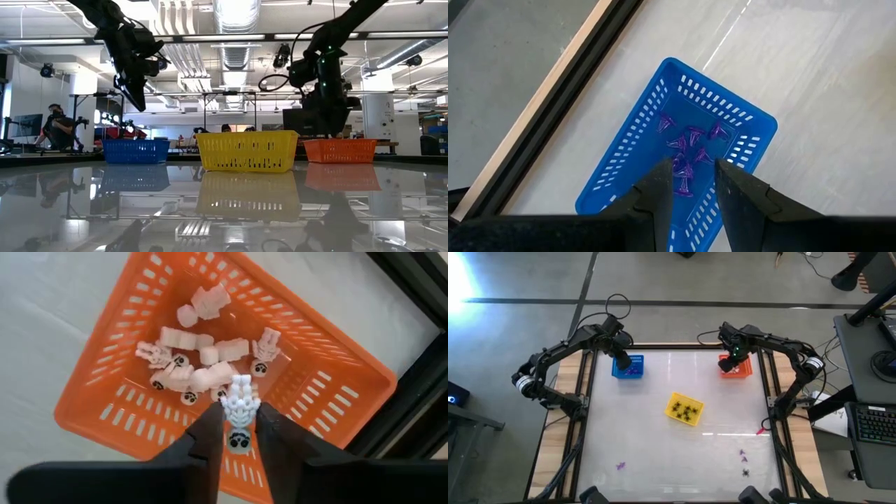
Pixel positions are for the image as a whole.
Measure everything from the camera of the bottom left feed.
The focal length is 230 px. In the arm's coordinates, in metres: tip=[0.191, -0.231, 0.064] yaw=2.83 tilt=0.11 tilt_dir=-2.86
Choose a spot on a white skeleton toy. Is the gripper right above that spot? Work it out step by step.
White skeleton toy: at (239, 410)
Going straight down, the gripper lands at: (244, 416)
Offset right in the image ≈ -0.004 m
Offset up in the image ≈ 0.006 m
Image right, in the arm's axes = (cos(yaw), sin(yaw)) = (cos(2.83), sin(2.83)) = (-0.952, 0.307)
Image up, in the arm's axes = (-sin(yaw), cos(yaw)) = (-0.307, -0.952)
Move = offset right * image right + offset up * image up = -0.004 * (-0.952, 0.307) + 0.006 * (-0.307, -0.952) = (0.002, -0.007) m
Goal = tip + move = (0.191, -0.231) + (0.002, -0.007) = (0.193, -0.238) m
Distance to move = sqrt(0.002^2 + (-0.007)^2) = 0.007 m
Lined up (within 0.02 m)? 0.007 < 0.02, so yes
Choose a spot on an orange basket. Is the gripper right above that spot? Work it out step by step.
Orange basket: at (329, 395)
Going straight down, the gripper lands at: (244, 416)
Offset right in the image ≈ 0.069 m
Offset up in the image ≈ -0.009 m, ignoring height (the point only appears above the landing spot because of the viewpoint)
Image right, in the arm's axes = (cos(yaw), sin(yaw)) = (cos(2.83), sin(2.83)) = (-0.952, 0.307)
Image up, in the arm's axes = (-sin(yaw), cos(yaw)) = (-0.307, -0.952)
Move = offset right * image right + offset up * image up = 0.069 * (-0.952, 0.307) + (-0.009) * (-0.307, -0.952) = (-0.063, 0.030) m
Goal = tip + move = (0.191, -0.231) + (-0.063, 0.030) = (0.128, -0.201) m
Distance to move = sqrt((-0.063)^2 + 0.030^2) = 0.070 m
Lined up (within 0.02 m)? 0.070 >= 0.02, so no
